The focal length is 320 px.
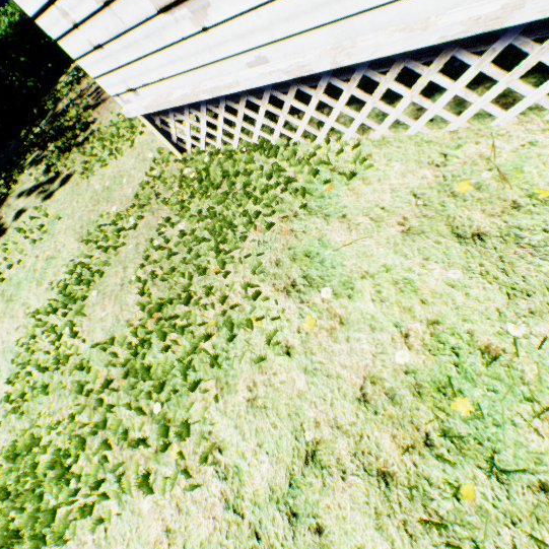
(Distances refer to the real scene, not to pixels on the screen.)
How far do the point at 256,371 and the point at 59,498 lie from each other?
1894mm

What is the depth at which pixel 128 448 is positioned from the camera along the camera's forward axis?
2.51 metres

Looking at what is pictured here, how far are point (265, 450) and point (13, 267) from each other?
5826 millimetres

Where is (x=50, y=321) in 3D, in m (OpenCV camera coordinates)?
(-2.90, 0.59, 4.22)

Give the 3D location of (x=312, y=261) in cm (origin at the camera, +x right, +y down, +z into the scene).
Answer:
(30, -11, 260)

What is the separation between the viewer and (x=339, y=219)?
2.67 meters

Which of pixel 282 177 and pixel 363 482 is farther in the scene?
pixel 282 177

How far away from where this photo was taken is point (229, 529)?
196 centimetres

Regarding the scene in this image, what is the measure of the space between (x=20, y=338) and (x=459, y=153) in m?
5.45

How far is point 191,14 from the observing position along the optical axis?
7.82 ft

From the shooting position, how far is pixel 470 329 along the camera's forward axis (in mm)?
1857

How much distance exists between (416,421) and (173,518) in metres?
1.60

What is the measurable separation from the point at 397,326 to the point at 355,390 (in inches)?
18.5

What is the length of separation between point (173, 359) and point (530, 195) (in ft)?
9.23

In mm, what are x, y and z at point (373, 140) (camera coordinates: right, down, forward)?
(910, -1233, 2911)

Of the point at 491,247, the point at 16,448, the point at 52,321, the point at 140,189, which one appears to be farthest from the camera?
the point at 140,189

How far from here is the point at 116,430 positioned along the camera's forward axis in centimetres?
260

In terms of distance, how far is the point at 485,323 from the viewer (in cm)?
183

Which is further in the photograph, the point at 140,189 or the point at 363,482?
the point at 140,189

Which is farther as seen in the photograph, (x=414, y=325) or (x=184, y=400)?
(x=184, y=400)

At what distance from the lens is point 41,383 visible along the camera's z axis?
3.65m

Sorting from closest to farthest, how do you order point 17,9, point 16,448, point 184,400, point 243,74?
point 184,400 → point 243,74 → point 16,448 → point 17,9

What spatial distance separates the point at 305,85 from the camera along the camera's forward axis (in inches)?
106
